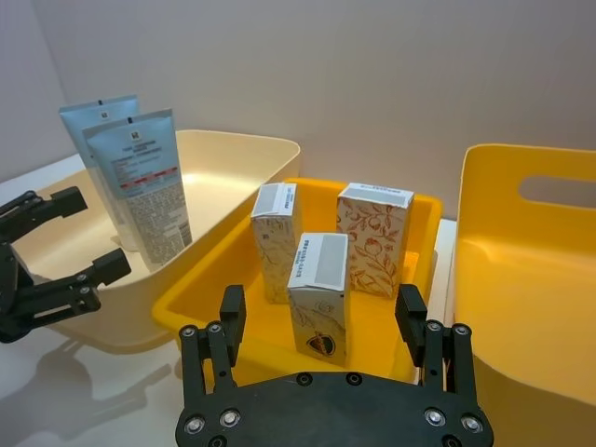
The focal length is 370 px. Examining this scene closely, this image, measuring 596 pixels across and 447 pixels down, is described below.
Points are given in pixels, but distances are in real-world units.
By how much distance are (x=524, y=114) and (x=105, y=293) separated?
0.432 m

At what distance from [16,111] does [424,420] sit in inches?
31.56

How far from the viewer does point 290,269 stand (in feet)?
1.067

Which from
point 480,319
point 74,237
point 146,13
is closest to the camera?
point 480,319

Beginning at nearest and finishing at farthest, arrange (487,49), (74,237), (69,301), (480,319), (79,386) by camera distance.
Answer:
(69,301) → (79,386) → (480,319) → (487,49) → (74,237)

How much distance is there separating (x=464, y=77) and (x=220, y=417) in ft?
1.341

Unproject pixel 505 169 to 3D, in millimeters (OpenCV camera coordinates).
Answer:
(215, -57, 380)

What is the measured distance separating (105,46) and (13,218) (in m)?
0.484

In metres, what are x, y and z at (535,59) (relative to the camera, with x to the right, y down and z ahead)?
(0.231, -0.162, 0.356)

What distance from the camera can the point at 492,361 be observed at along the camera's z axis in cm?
29.5

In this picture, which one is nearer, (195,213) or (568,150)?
(568,150)

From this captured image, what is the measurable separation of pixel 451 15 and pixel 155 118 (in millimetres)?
310

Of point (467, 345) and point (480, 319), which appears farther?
point (480, 319)

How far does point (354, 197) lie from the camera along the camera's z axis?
1.034 feet

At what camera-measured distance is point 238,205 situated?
36.5 centimetres

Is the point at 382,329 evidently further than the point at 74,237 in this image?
No

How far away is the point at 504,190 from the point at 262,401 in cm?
37.4

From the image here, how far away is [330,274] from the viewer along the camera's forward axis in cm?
22.9

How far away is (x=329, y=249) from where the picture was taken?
0.821 feet

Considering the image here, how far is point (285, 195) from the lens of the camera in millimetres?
325

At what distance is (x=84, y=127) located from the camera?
37.1cm

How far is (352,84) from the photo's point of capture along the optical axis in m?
0.450

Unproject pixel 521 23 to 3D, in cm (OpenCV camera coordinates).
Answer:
(21.2, -19.2, 34.8)
